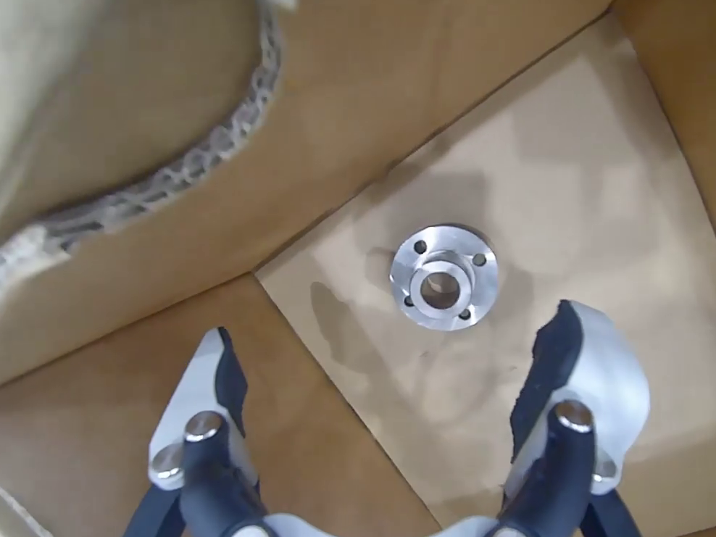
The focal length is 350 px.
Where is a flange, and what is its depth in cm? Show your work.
Position in the image: (446, 272)
Endpoints: (390, 277), (497, 277)
Apparent size = 497 - 390 = 107 px
Physical size ≈ 5.5 cm
Distance = focal length · physical size / apparent size = 350 · 5.5 / 107 = 18.0 cm
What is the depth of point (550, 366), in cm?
9.3
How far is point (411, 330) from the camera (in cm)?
20.1
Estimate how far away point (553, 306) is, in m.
0.18
